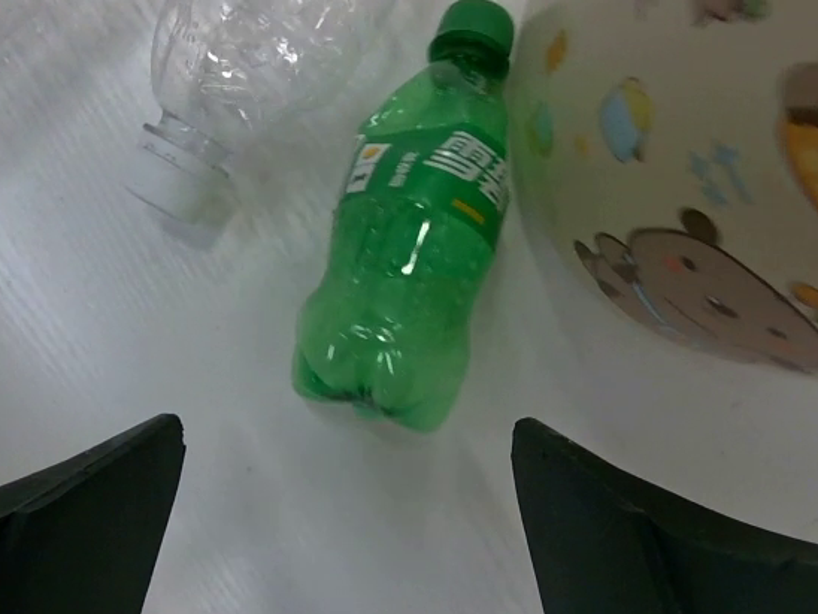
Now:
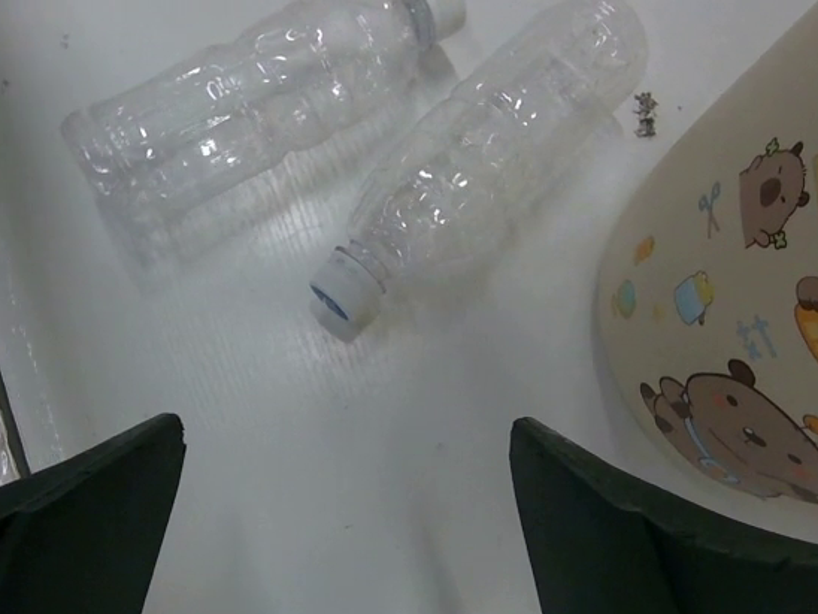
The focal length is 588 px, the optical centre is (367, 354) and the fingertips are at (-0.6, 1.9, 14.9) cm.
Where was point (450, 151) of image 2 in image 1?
out of view
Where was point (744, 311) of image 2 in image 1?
[698, 136]
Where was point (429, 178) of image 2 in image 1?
out of view
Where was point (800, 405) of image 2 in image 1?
[785, 270]
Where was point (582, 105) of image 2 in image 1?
out of view
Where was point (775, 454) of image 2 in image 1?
[751, 328]
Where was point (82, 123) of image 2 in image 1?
out of view
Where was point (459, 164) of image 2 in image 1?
out of view
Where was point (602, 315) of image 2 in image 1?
[520, 153]
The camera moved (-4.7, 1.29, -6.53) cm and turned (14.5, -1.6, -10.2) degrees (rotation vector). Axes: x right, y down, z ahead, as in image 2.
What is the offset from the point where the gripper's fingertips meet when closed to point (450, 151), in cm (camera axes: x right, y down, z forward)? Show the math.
Match in image 1: out of view, so can't triangulate
Depth by eye ≈ 29.3 cm
Right of the camera = (x - centre x) · depth / focal length = (450 - 367) · 29.3 / 588 = 4.1 cm
Down from the camera = (y - centre y) · depth / focal length = (151 - 354) · 29.3 / 588 = -10.1 cm
From the fingertips = (right, down, depth) - fingertips = (4.1, -10.1, 29.3) - (-0.6, 1.9, 14.9) = (4.7, -12.0, 14.4) cm
Between the fingers? no
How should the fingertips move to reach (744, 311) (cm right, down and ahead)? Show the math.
Match in image 1: (698, 136)
Lens distortion: small
Corrected for the turn = (698, 136) rotated by (-14.5, 1.6, 10.2) degrees = (724, 351)
Disparity in y = 351 - 311 = 40 px
Pixels from centre = 351 - 354 = -3 px
Depth = (focal length · move down - pixels from centre · move ahead) / disparity = (588 · 1.29 - (-3) · (-6.53)) / 40 = (758.52 - 19.59) / 40 = 738.93 / 40 = 18.5 cm
Right of the camera = (x - centre x) · depth / focal length = (744 - 367) · 18.5 / 588 = 11.9 cm
Down from the camera = (y - centre y) · depth / focal length = (311 - 354) · 18.5 / 588 = -1.4 cm
From the fingertips = (right, down, depth) - fingertips = (11.9, -1.4, 18.5) - (-0.6, 1.9, 14.9) = (12.5, -3.3, 3.6) cm
Between the fingers? no
